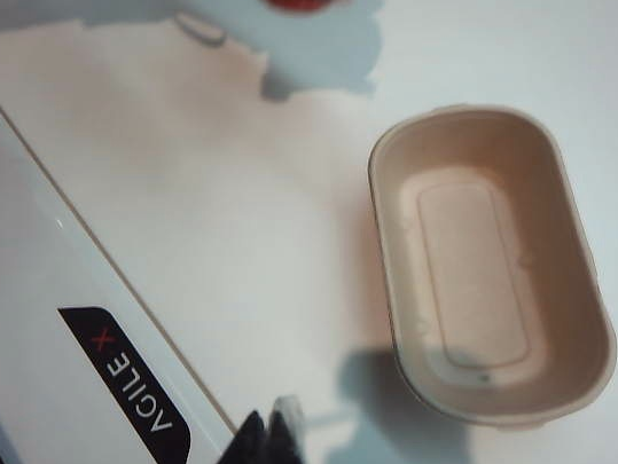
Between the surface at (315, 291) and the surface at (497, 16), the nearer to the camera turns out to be the surface at (315, 291).
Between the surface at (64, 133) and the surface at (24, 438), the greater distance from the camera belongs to the surface at (64, 133).
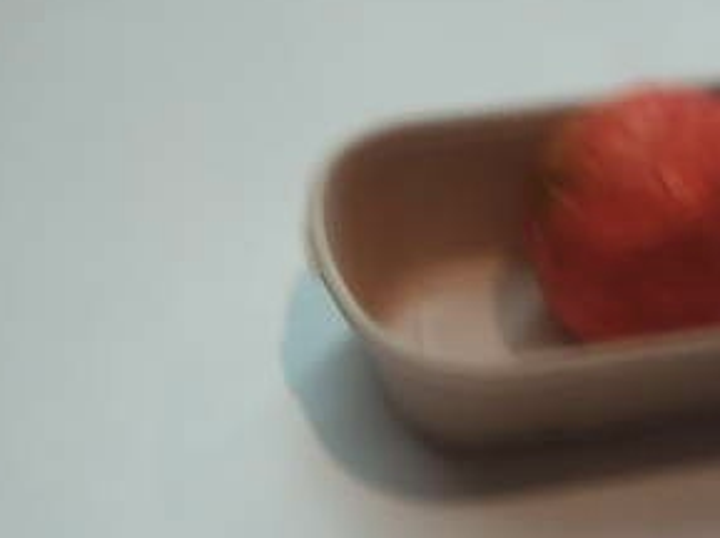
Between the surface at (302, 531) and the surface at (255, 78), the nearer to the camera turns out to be the surface at (302, 531).
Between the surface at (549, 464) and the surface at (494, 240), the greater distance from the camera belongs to the surface at (494, 240).
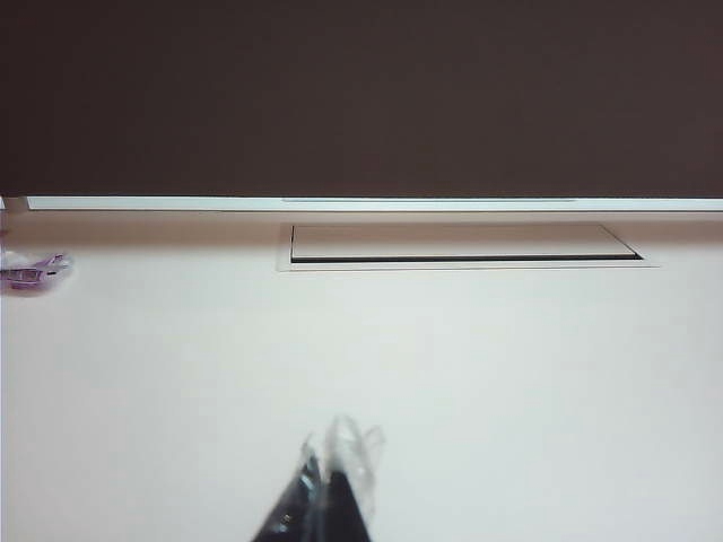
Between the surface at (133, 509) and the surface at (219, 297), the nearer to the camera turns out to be the surface at (133, 509).
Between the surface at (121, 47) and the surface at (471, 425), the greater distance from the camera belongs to the surface at (121, 47).
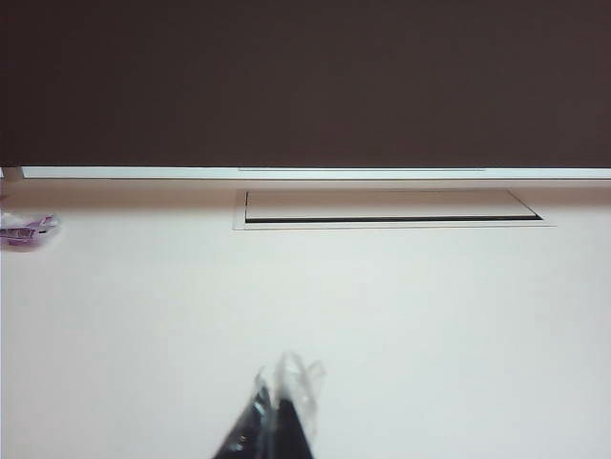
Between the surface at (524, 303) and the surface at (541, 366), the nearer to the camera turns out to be the surface at (541, 366).
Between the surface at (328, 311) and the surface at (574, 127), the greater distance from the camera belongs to the surface at (574, 127).
